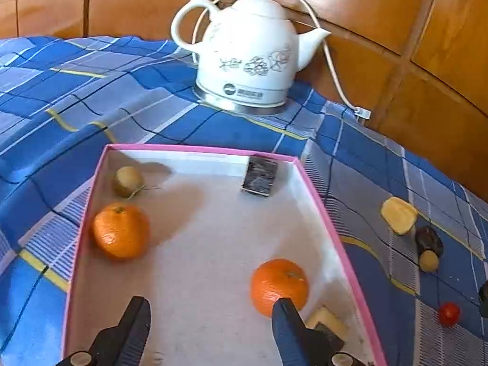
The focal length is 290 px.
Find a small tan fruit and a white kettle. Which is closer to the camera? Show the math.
Small tan fruit: at (127, 182), depth: about 22.9 cm
White kettle: at (250, 50), depth: about 32.9 cm
Depths: 22.9 < 32.9
Closer to the camera: small tan fruit
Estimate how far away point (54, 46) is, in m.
0.530
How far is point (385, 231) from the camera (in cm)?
28.1
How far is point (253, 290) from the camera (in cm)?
17.9
